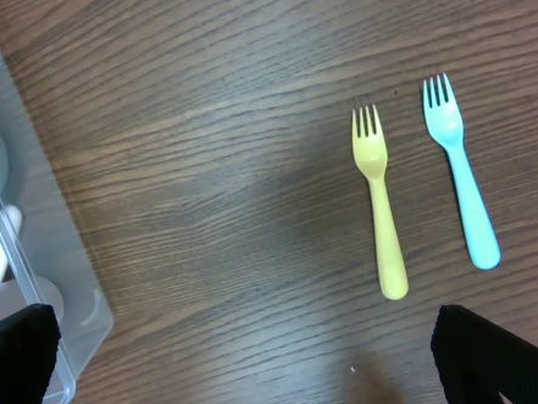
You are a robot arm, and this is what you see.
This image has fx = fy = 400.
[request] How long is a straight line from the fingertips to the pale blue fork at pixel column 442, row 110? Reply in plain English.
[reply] Distance from the fingertips to the pale blue fork at pixel column 442, row 110: 27.0 cm.
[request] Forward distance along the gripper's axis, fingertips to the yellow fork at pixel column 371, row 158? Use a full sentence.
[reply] The yellow fork at pixel column 371, row 158 lies ahead of the gripper tips, along the gripper axis, by 21.8 cm.
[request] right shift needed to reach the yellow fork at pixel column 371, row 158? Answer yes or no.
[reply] Yes.
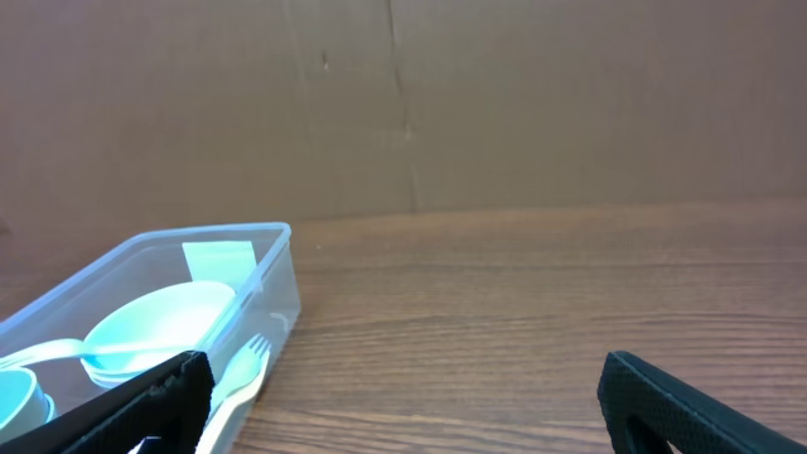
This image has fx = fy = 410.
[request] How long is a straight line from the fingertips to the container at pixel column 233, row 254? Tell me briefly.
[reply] Distance from the fingertips to the container: 38.3 cm.
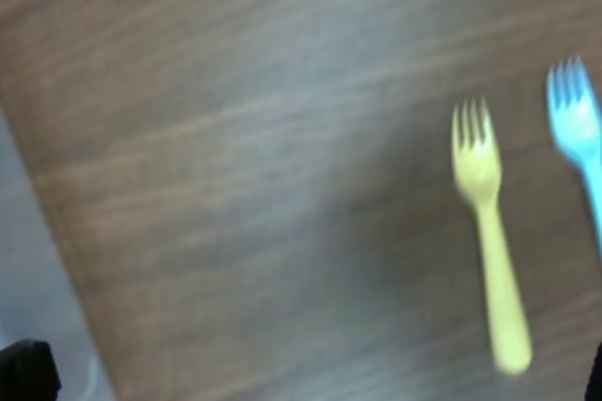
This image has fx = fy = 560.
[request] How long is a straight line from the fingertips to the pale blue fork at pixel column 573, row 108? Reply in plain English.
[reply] Distance from the fingertips to the pale blue fork at pixel column 573, row 108: 27.1 cm.
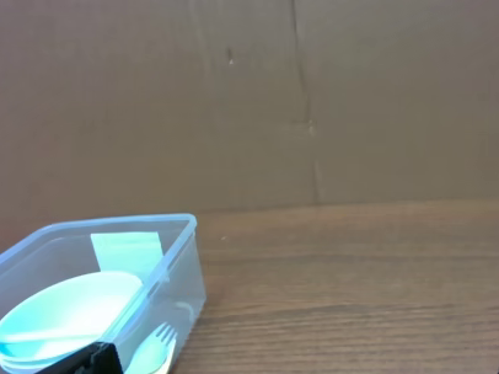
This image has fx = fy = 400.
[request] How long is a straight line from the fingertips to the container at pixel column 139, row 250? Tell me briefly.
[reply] Distance from the fingertips to the container: 38.7 cm.
